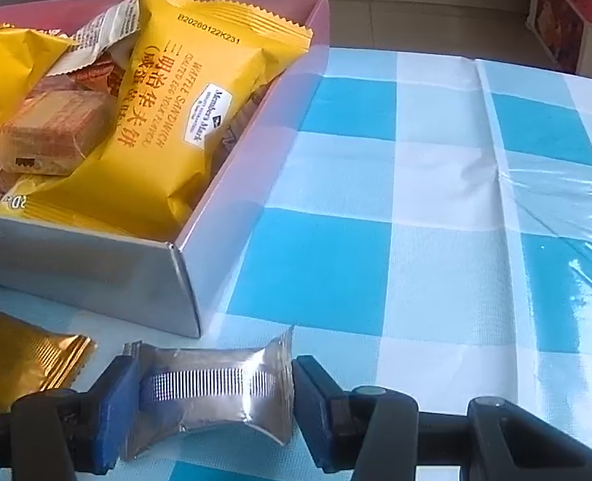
Tell me which of point [185, 64] and point [491, 181] is more distant from the lens. Reply in plain English.
Answer: Point [491, 181] is further.
Tell me which of point [97, 308] and point [488, 195] is more distant from the lens. Reply in plain English.
Answer: Point [488, 195] is further.
Tell me which of point [499, 229] and point [406, 374] is more distant from the lens. Reply in plain English.
Answer: Point [499, 229] is further.
